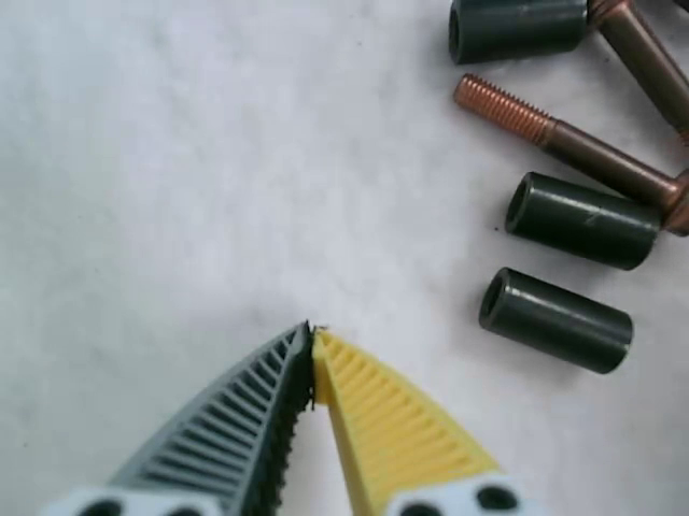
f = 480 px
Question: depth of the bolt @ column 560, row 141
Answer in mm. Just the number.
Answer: 140

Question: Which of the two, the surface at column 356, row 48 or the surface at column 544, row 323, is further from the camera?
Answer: surface at column 356, row 48

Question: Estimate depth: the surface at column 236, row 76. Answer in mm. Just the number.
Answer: 156

